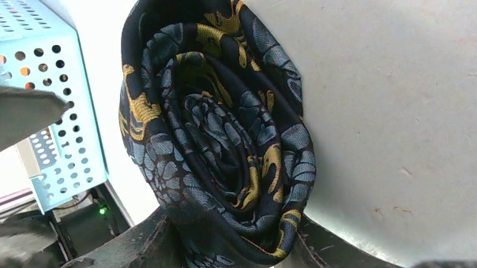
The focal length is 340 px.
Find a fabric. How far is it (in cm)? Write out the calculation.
Location: (218, 143)
Opposite edges: (135, 162), (300, 85)
Apparent size = √((300 − 135)² + (162 − 85)²) = 182 px
Real size ≈ 6.1 cm
Depth = focal length × real size / apparent size = 340 × 6.1 / 182 = 11.4 cm
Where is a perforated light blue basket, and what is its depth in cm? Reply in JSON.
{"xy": [28, 46], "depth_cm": 30.0}
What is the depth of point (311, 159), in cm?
11.2
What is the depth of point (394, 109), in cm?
9.5
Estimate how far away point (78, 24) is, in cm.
30.9
